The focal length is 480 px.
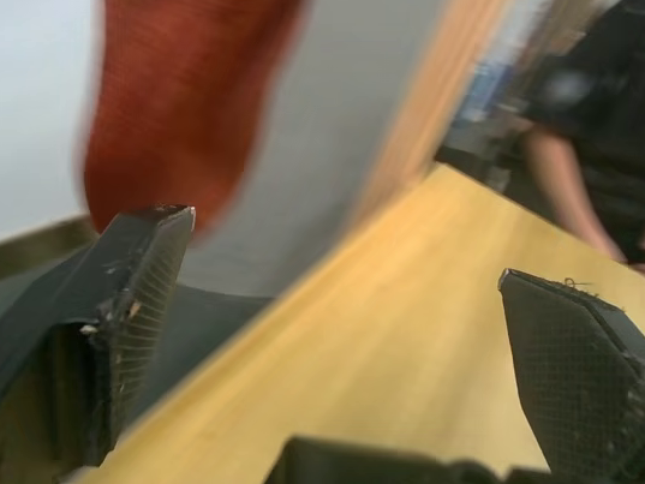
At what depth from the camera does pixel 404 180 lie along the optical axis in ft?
1.60

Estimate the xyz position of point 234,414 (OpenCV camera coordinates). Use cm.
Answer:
(-4.5, 8.9, 24.6)

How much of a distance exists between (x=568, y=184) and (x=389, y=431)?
2.563 feet

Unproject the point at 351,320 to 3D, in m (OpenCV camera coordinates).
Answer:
(0.018, 0.050, 0.305)

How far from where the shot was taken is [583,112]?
873mm

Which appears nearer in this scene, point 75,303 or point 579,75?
point 75,303

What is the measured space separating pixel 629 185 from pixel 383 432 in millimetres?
851

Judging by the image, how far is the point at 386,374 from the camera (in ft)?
0.90

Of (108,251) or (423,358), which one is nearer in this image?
(108,251)

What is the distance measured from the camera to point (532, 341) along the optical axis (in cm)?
9.4

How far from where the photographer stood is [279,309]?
309 millimetres

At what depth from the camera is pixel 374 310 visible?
314 millimetres

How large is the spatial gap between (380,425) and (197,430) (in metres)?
0.09

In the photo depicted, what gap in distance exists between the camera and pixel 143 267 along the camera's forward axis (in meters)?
0.07

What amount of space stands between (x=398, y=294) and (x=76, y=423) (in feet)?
0.90

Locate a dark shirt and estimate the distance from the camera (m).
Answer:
[608, 99], 0.868 m

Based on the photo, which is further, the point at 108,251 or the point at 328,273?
the point at 328,273

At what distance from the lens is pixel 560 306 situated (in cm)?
8.6
